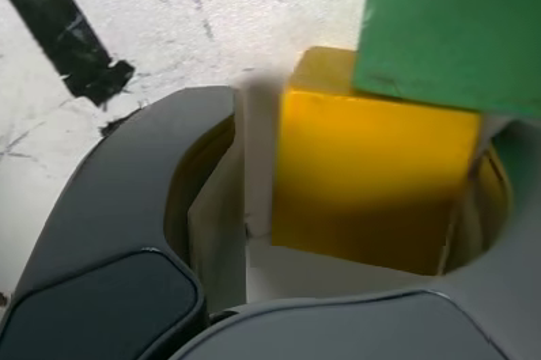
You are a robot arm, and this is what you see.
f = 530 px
the yellow cube at 371,169 grasp width: 3.7 cm.
the yellow cube at 371,169 z-depth: 10.5 cm.
